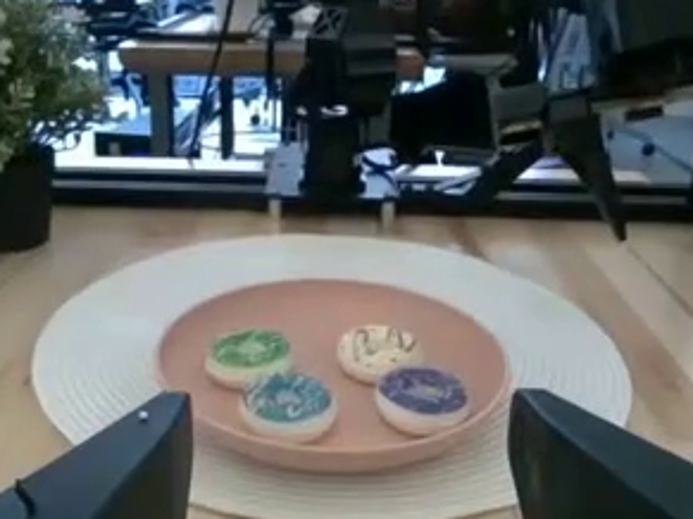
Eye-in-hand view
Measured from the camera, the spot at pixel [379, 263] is 61.9 cm away.
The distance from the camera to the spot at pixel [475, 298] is 56.2 cm.
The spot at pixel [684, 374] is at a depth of 47.9 cm.
